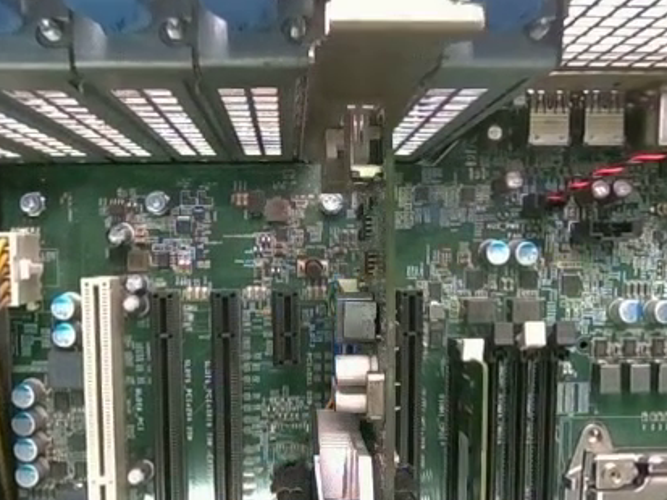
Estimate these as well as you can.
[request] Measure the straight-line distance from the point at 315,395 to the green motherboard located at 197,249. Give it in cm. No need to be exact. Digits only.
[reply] 6
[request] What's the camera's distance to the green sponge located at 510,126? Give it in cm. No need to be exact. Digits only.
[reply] no green sponge visible
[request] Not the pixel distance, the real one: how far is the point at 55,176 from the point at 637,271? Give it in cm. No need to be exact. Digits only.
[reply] 20
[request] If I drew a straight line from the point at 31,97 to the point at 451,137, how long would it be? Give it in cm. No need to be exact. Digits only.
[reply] 11
